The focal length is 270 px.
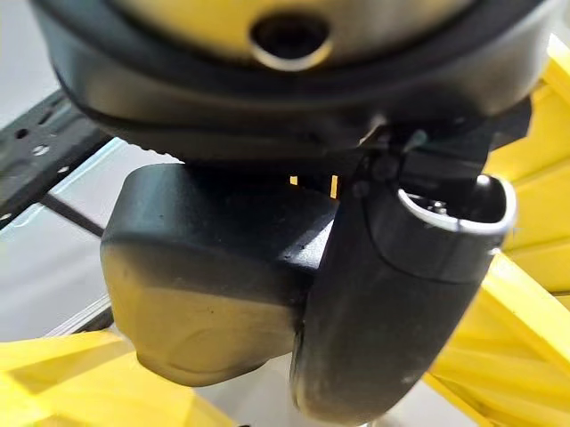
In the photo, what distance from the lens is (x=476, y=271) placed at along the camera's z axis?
0.06 metres

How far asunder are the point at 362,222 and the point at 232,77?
0.04m

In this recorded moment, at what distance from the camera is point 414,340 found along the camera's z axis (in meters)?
0.07

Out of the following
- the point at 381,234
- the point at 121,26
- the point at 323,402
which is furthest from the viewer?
the point at 323,402

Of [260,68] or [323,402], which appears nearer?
[260,68]

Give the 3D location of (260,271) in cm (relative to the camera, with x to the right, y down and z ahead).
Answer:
(-1.1, 1.4, 8.0)

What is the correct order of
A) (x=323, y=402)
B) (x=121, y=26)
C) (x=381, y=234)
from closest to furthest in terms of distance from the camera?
(x=121, y=26) → (x=381, y=234) → (x=323, y=402)

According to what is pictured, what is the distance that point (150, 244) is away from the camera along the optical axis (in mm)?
78

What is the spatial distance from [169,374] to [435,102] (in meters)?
0.14

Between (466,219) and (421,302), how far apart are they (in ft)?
0.07

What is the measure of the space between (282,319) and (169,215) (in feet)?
0.16

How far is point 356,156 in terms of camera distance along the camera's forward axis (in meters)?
0.07

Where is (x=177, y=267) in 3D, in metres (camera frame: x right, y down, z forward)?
(-0.036, 0.013, 0.080)

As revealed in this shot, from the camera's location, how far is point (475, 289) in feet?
0.21

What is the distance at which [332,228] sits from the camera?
7.3 cm

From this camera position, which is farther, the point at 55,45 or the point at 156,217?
the point at 156,217

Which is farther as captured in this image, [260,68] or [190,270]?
[190,270]

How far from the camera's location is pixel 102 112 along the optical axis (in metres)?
0.06

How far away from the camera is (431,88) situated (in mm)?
48

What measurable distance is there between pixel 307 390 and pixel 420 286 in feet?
0.17

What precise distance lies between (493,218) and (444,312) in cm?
2.6

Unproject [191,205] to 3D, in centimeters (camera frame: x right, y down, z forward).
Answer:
(-3.3, -0.6, 8.3)

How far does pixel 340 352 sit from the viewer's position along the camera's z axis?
77mm
